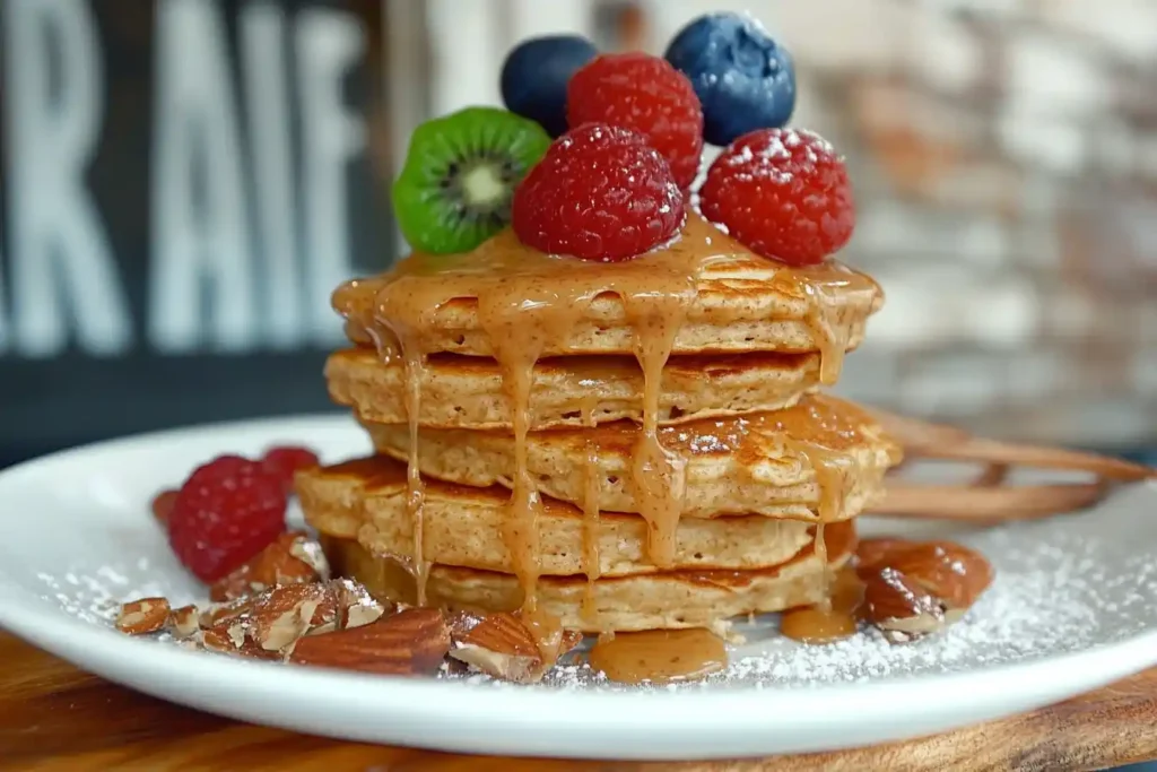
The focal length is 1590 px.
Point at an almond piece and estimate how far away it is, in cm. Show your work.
Position in the image: (382, 644)
Endpoints: (288, 658), (449, 638)
Size in the image = √((449 - 288)² + (658 - 638)²) = 162 px
True size ≈ 2.0 cm
Distance = focal length × true size / size in the image = 1590 × 2.0 / 162 = 19.6 cm
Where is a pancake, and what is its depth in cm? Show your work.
Position in the image: (611, 301)
Endpoints: (333, 301), (879, 301)
Size in the image = 879 - 333 = 546 px
True size ≈ 7.7 cm
Distance = focal length × true size / size in the image = 1590 × 7.7 / 546 = 22.4 cm
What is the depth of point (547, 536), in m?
0.22
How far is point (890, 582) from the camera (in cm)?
23.3
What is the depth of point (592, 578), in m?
0.22
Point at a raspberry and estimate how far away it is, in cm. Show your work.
Position in the image: (597, 196)
Endpoints: (512, 207), (678, 189)
Size in the image = √((678 - 512)² + (207 - 189)²) = 167 px
True size ≈ 2.3 cm
Distance = focal length × true size / size in the image = 1590 × 2.3 / 167 = 21.9 cm
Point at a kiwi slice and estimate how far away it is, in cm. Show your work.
Position in the image: (464, 178)
Endpoints: (406, 240), (520, 115)
Size in the image = √((520 - 406)² + (240 - 115)²) = 169 px
True size ≈ 2.6 cm
Distance = focal length × true size / size in the image = 1590 × 2.6 / 169 = 24.5 cm
